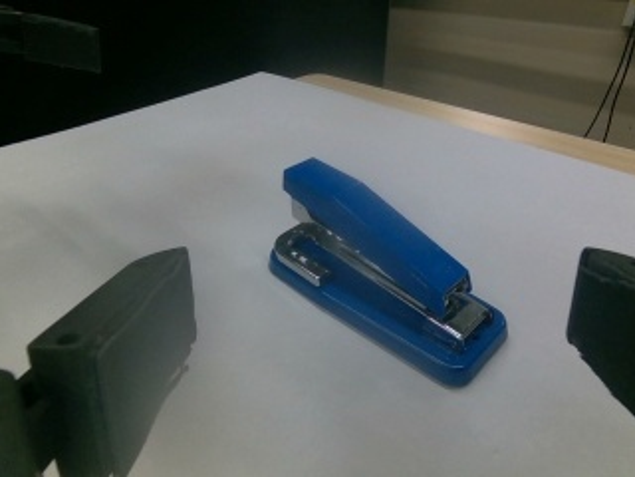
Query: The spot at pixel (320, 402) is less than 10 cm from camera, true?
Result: No.
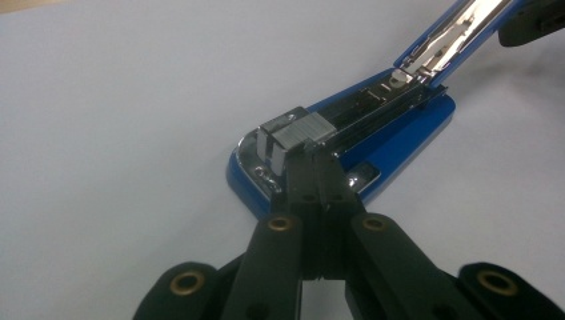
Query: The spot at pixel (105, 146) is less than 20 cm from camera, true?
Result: Yes.
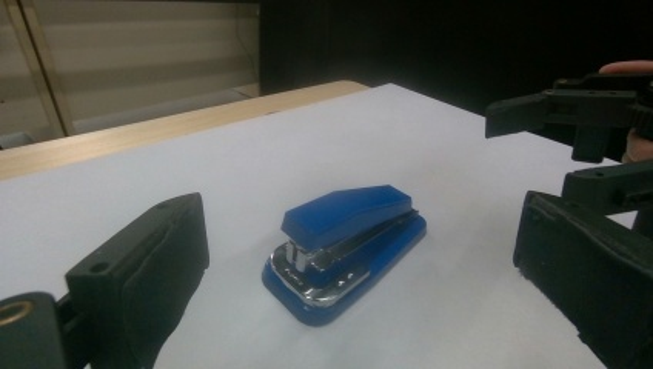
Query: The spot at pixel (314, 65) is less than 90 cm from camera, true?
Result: No.
